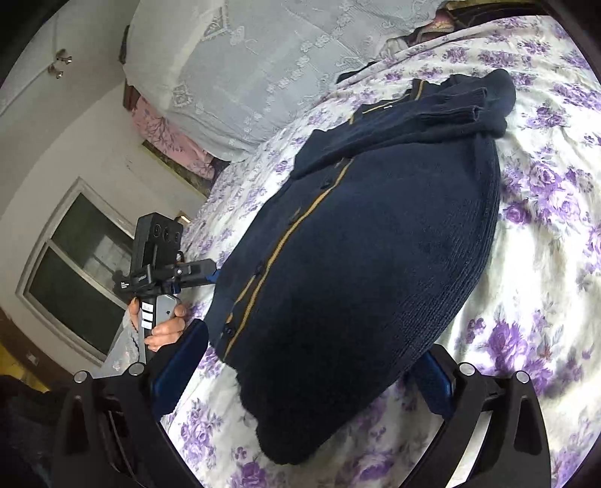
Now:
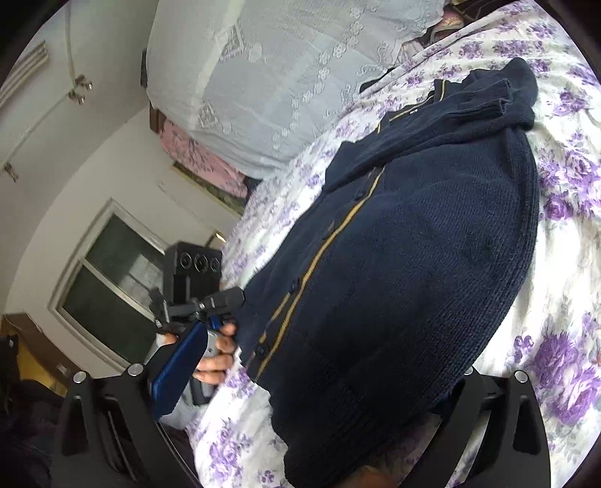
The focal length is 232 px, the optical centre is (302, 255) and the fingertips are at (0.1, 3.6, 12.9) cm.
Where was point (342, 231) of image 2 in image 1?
[307, 218]
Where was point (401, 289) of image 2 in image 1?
[361, 278]
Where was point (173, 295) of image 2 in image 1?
[142, 262]
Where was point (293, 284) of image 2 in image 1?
[258, 266]
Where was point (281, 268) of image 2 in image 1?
[246, 251]
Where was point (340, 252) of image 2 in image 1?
[304, 238]
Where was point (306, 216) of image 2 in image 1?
[272, 201]
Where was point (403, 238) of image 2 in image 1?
[365, 229]
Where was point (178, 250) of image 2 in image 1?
[151, 220]
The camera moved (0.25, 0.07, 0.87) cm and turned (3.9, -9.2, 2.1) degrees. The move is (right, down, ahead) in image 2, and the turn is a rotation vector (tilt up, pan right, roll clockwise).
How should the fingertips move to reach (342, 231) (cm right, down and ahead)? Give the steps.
Match in image 1: (307, 218)
Lens distortion: small
With the camera's turn undone = (307, 218) rotated by (-3.9, 9.2, -2.1) degrees = (343, 233)
Disparity in y = 233 - 231 = 2 px, too small to triangulate
Depth: about 19.2 cm
Right of the camera = (x - centre x) * depth / focal length = (342 - 302) * 19.2 / 232 = 3.3 cm
Down from the camera = (y - centre y) * depth / focal length = (231 - 255) * 19.2 / 232 = -2.0 cm
From the fingertips = (right, down, depth) - fingertips = (3.3, -2.0, 19.2) - (0.1, 3.6, 12.9) = (3.2, -5.6, 6.3) cm
Between the fingers? no
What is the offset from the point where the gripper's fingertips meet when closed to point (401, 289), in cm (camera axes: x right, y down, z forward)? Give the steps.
Match in image 1: (361, 278)
Lens distortion: small
With the camera's turn undone = (361, 278) rotated by (-3.9, 9.2, -2.1) degrees = (405, 293)
Disparity in x = 405 - 401 = 4 px, too small to triangulate
Depth: about 11.7 cm
Right of the camera: about 5.4 cm
Down from the camera: about 1.9 cm
From the fingertips = (right, down, depth) - fingertips = (5.4, 1.9, 11.7) - (0.1, 3.6, 12.9) = (5.3, -1.7, -1.2) cm
Between the fingers? no
